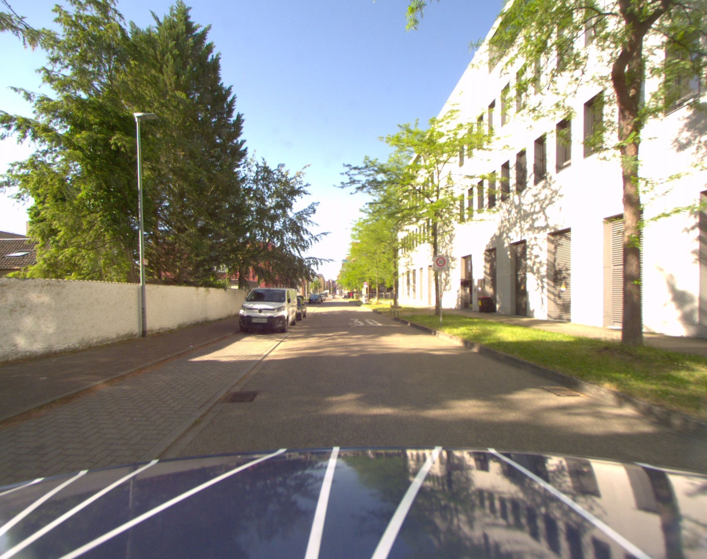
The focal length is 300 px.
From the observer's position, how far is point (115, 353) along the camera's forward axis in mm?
7512

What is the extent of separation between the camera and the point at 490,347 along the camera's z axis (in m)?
8.38

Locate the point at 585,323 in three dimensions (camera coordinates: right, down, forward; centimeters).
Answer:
(953, 187, 1297)

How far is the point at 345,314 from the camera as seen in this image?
924 inches

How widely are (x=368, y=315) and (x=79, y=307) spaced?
1733 centimetres

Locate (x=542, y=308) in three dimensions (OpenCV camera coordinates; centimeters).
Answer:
(932, 150, 1549)

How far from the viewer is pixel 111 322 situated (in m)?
8.13

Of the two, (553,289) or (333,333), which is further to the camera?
(553,289)

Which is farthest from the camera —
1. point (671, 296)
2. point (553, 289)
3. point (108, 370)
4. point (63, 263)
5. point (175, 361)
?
point (553, 289)

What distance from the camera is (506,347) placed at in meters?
7.74

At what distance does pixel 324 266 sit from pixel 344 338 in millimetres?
13479

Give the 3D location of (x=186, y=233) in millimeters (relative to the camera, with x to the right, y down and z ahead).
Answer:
(-8088, -2190, 14216)

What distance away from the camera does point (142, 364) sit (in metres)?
6.47

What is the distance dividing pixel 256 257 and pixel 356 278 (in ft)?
142

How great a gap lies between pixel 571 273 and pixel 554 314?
7.20 ft

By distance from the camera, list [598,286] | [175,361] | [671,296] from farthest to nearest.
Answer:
[598,286], [671,296], [175,361]

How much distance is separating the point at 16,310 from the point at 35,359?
1.11m

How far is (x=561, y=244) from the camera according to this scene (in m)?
14.8

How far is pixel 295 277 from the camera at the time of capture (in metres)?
22.8

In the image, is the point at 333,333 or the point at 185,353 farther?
the point at 333,333

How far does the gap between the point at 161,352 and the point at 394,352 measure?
250 inches

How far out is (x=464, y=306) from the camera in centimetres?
2500

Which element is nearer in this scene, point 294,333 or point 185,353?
point 185,353
